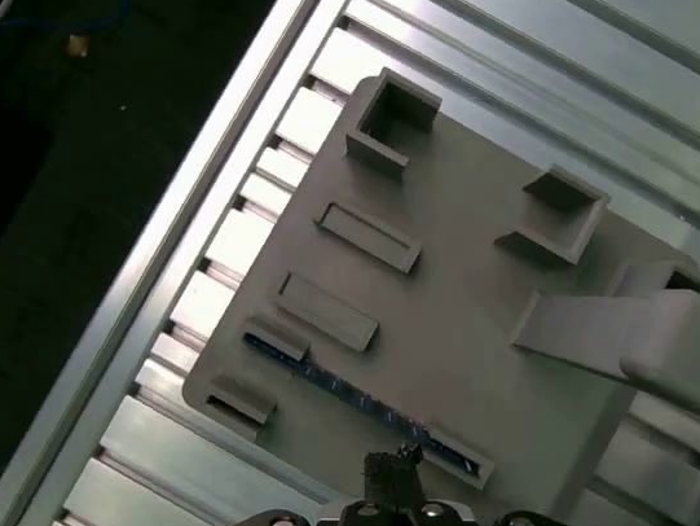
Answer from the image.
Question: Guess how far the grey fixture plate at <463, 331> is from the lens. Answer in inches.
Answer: That's 10.9 inches.

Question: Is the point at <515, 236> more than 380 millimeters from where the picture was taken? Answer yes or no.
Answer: no

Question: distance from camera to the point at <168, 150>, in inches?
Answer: Its depth is about 43.9 inches.

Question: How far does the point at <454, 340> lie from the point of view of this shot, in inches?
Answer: Somewhere near 10.9 inches.

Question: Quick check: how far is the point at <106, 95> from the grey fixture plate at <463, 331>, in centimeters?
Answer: roughly 111.0 centimeters

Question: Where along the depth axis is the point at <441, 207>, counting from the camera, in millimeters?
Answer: Somewhere near 280 millimeters.

